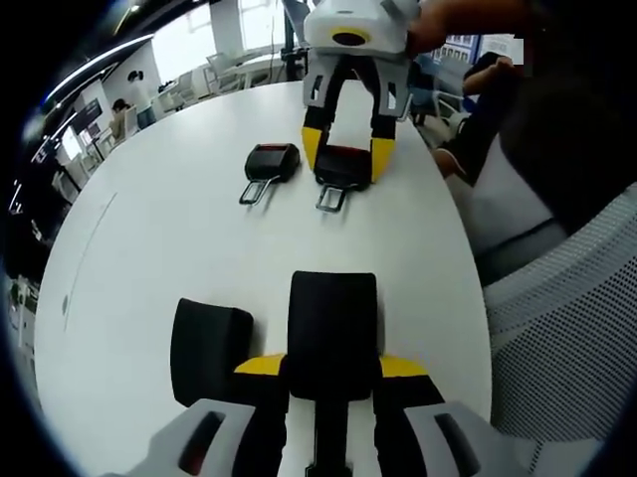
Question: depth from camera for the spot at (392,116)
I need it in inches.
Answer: 6.3 in

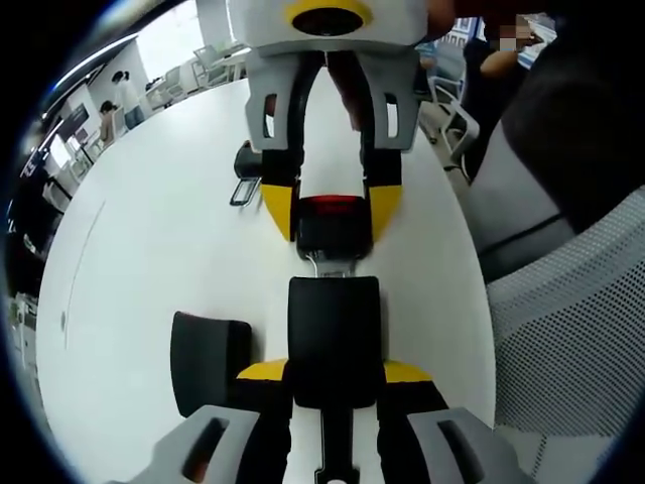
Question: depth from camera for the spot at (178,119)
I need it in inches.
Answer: 11.8 in

